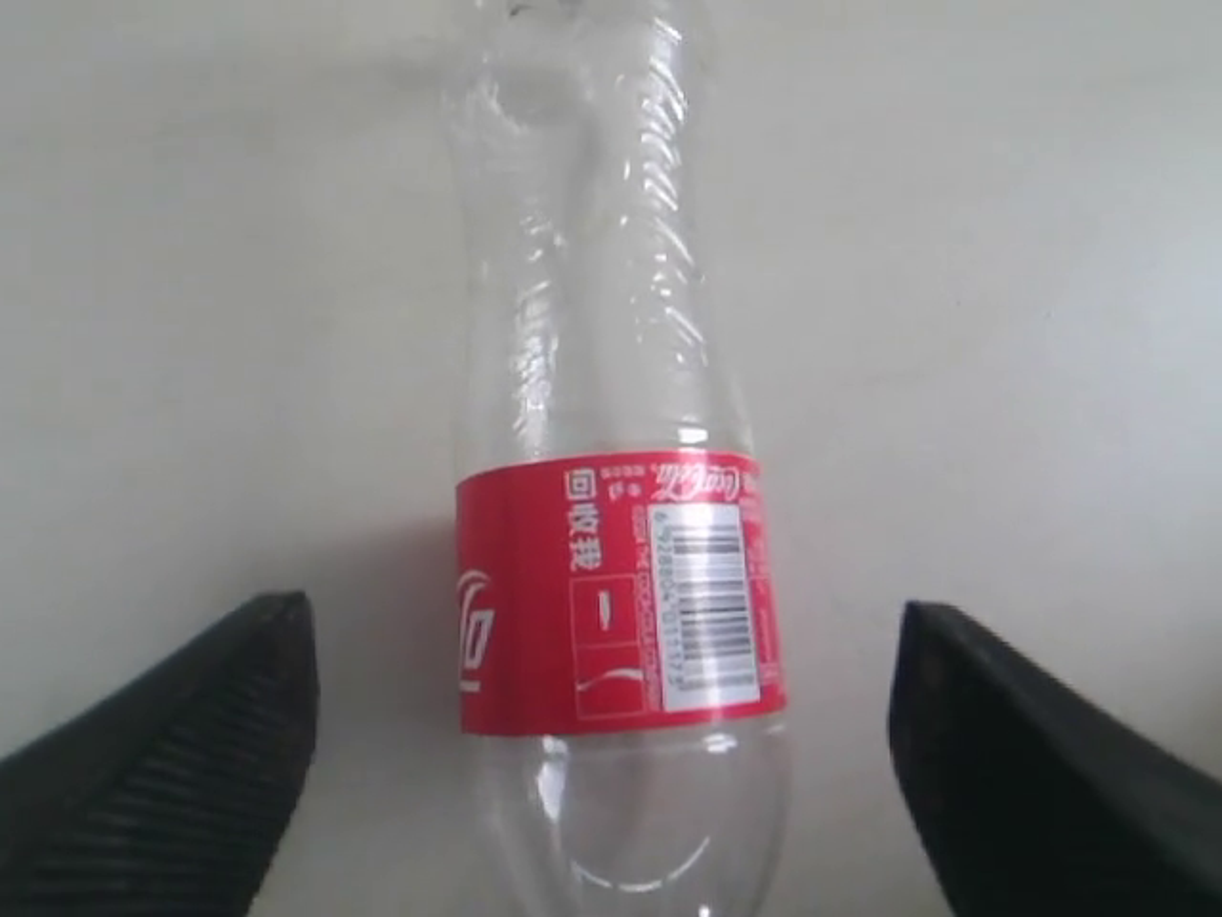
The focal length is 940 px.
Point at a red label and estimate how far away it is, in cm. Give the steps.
Pixel: (617, 587)
Edge pixels: (462, 604), (770, 581)
Apparent span = √((770 - 462)² + (604 - 581)²) = 309 px
True span ≈ 5.7 cm
Depth = focal length × true span / apparent span = 940 × 5.7 / 309 = 17.3 cm
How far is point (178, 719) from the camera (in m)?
0.09
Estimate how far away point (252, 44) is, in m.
0.24
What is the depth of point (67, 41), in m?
0.23
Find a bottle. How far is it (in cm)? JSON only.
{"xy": [621, 682], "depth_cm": 15.6}
